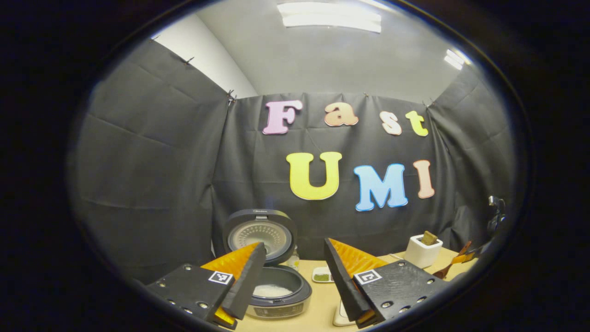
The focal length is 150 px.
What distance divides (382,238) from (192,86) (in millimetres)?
1697

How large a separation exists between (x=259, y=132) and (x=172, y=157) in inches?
24.65

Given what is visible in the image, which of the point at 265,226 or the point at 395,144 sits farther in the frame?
the point at 395,144

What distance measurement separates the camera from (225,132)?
3.343ft

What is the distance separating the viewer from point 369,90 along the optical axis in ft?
6.711

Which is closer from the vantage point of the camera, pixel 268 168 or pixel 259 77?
pixel 268 168

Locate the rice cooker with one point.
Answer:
(276,294)

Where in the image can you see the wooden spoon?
[445,271]

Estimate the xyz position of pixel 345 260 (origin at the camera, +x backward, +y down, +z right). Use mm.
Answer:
(-101, 95, 44)

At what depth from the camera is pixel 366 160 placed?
2.753 feet

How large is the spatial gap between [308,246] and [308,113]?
3.327ft

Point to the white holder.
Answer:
(421, 251)

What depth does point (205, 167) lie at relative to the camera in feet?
2.730

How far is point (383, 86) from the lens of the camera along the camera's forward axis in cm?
186.3

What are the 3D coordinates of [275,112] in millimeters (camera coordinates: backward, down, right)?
(-1067, -486, -154)

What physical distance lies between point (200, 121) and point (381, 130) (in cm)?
126.6

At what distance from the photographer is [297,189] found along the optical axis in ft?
2.747

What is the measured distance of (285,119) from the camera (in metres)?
1.040

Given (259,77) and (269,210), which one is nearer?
(269,210)

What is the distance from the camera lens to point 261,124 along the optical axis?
103.0 cm
